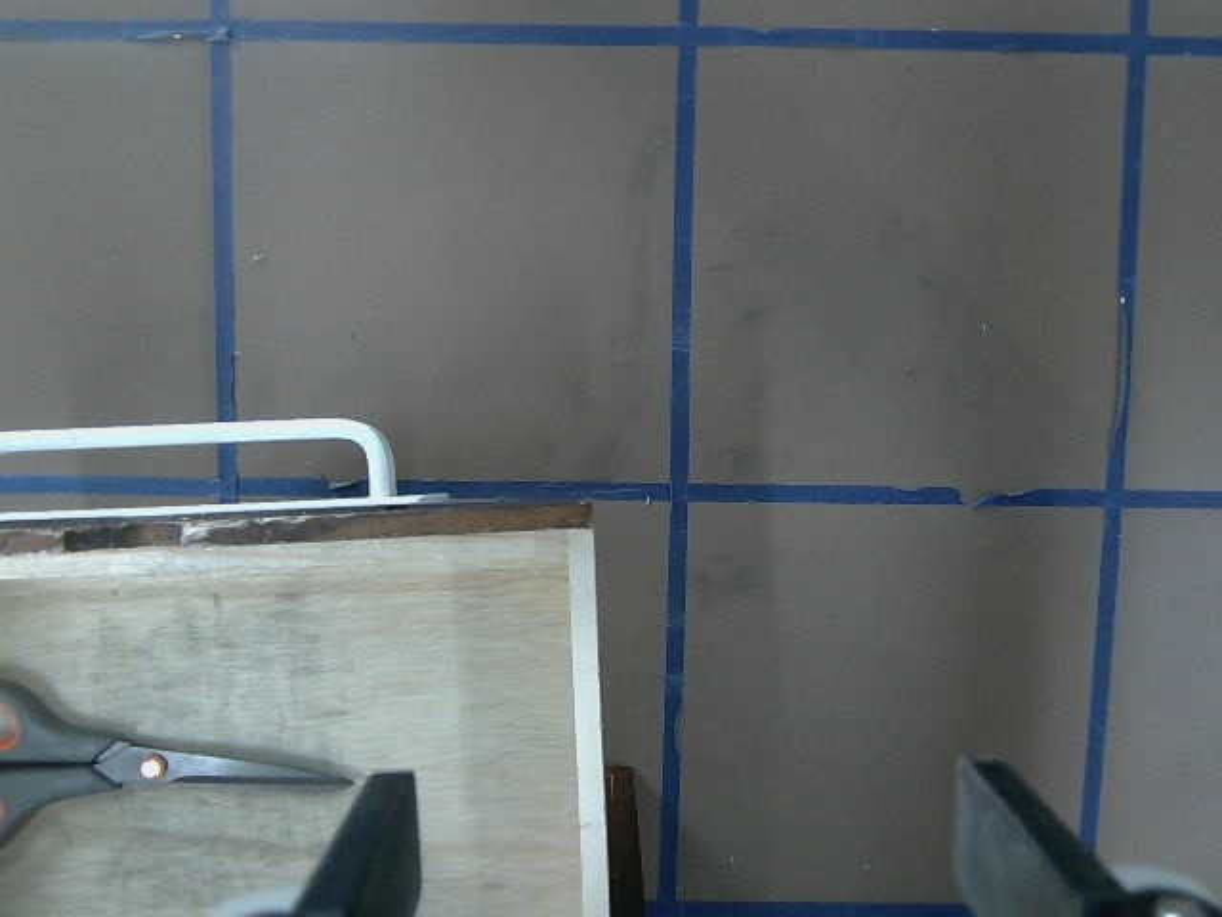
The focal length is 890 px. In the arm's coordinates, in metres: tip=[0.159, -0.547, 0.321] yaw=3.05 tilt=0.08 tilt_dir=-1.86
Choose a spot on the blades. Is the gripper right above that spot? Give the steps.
Blades: at (189, 770)
Where the gripper would land: (634, 553)
Offset right in the picture ≈ -0.184 m
Offset up in the picture ≈ -0.069 m
Picture right, in the arm's axes = (cos(yaw), sin(yaw)) = (cos(3.05), sin(3.05)) = (-0.996, 0.091)
Picture up, in the arm's axes = (-sin(yaw), cos(yaw)) = (-0.091, -0.996)
Move = offset right × picture right + offset up × picture up = -0.184 × (-0.996, 0.091) + (-0.069) × (-0.091, -0.996) = (0.190, 0.052) m
Target = tip + move = (0.159, -0.547) + (0.190, 0.052) = (0.349, -0.495) m
Length of the move = √(0.190² + 0.052²) = 0.197 m
Lined up (within 0.02 m)? 0.197 ≥ 0.02, so no
